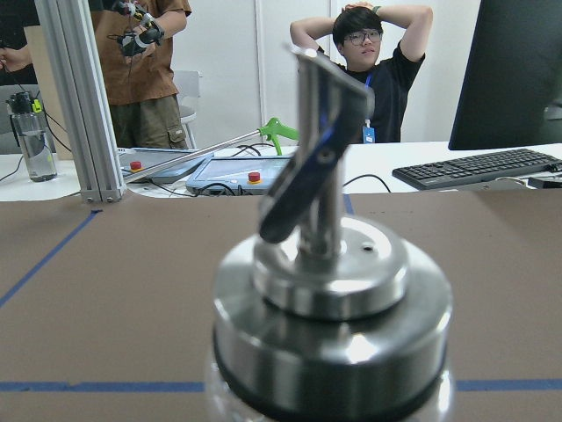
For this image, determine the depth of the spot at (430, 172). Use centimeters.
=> 100.4 cm from the camera.
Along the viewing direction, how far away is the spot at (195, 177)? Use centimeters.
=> It's roughly 100.8 cm from the lens.
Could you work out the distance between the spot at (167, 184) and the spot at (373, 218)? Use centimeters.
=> approx 60.8 cm
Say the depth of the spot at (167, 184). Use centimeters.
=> That's 102.2 cm.
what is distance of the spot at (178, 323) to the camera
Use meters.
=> Looks like 0.391 m.
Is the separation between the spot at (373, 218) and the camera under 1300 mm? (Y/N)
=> Y
